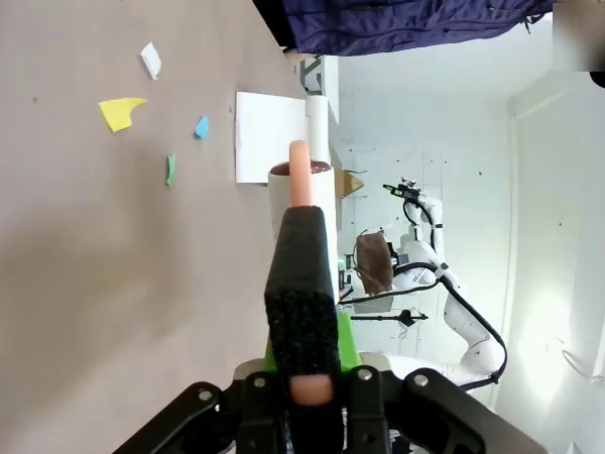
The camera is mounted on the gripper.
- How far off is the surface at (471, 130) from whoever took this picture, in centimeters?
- 388.9 centimeters.
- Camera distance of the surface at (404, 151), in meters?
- 4.178 meters.
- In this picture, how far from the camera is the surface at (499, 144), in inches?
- 148.7 inches.
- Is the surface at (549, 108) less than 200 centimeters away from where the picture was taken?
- No.
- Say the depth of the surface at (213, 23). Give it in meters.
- 0.301 meters.
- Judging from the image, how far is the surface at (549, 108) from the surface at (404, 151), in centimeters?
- 179.8 centimeters.
